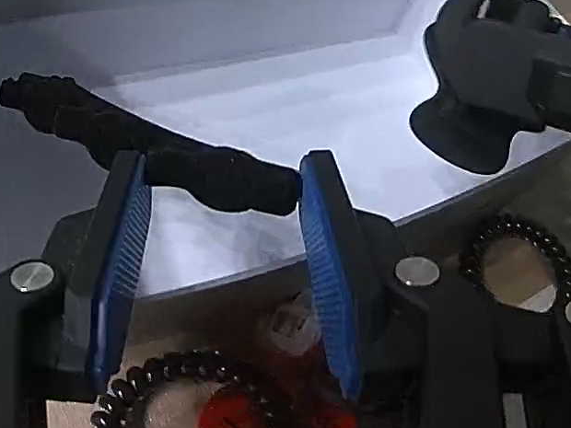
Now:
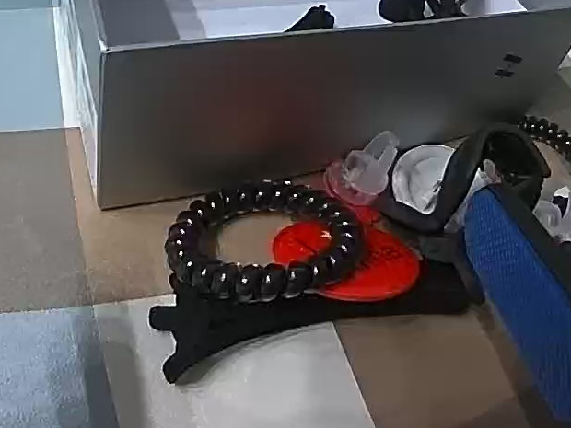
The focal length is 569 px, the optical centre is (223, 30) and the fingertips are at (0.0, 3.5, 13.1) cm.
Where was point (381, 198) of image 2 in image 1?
[314, 353]
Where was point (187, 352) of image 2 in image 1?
out of view
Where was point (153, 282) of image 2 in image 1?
out of view
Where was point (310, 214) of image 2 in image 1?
[237, 388]
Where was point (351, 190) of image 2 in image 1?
[280, 354]
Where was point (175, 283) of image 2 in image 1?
out of view
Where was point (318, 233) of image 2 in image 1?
[246, 409]
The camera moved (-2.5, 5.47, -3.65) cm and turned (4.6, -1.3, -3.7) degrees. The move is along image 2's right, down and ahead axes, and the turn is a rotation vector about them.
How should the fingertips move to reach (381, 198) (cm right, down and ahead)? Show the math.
Match in image 1: (314, 353)
Lens distortion: too large to triangulate
Depth by eye ≈ 16.8 cm
Right of the camera ≈ 5.0 cm
Down from the camera ≈ 5.3 cm
Offset = (right, down, depth) - fingertips = (5.0, 5.3, 16.8) - (0.0, 3.5, 13.1) = (5.0, 1.8, 3.7) cm
Would closing now pinch that exact spot? no
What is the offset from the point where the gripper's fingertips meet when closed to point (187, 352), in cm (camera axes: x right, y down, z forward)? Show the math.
Match in image 1: out of view, so can't triangulate
Depth by eye ≈ 12.4 cm
Right of the camera ≈ -0.9 cm
Down from the camera ≈ 8.0 cm
Offset = (right, down, depth) - fingertips = (-0.9, 8.0, 12.4) - (0.0, 3.5, 13.1) = (-0.9, 4.5, -0.7) cm
Would closing now pinch that exact spot? no
